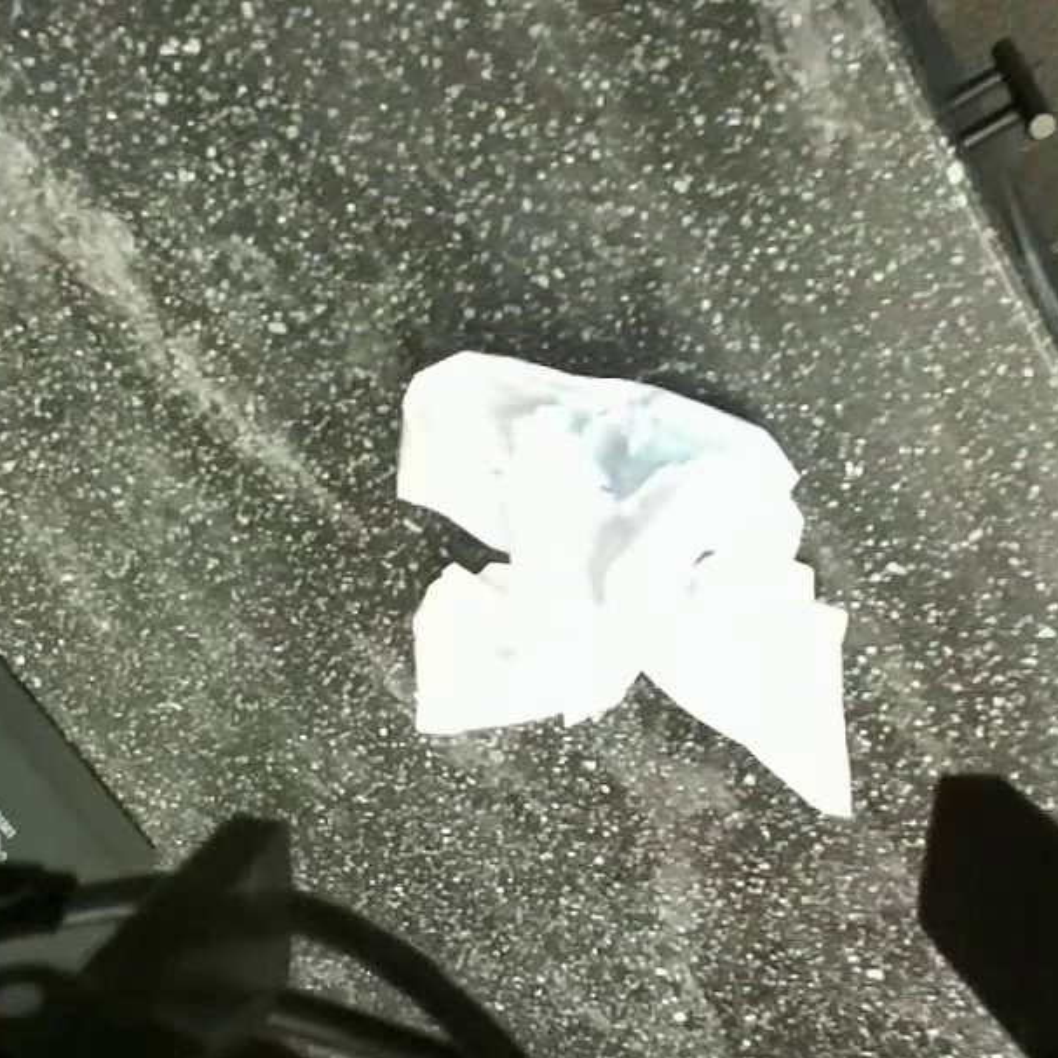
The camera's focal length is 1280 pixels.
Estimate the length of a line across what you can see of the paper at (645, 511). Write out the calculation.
True size ≈ 8.6 cm
Endpoints: (606, 709), (669, 393)
Apparent size = √((669 − 606)² + (709 − 393)²) = 322 px
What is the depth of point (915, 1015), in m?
0.452
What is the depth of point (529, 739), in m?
0.435
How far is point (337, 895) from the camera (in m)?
0.506
